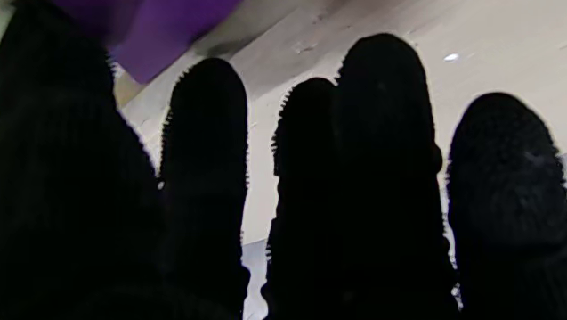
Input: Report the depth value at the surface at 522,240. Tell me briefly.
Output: 88 millimeters, roughly.
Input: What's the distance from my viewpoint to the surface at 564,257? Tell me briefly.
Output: 90 millimeters from the camera.
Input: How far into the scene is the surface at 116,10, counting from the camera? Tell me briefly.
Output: I'd say 87 millimeters.
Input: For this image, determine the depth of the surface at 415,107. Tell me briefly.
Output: Maybe 83 millimeters.
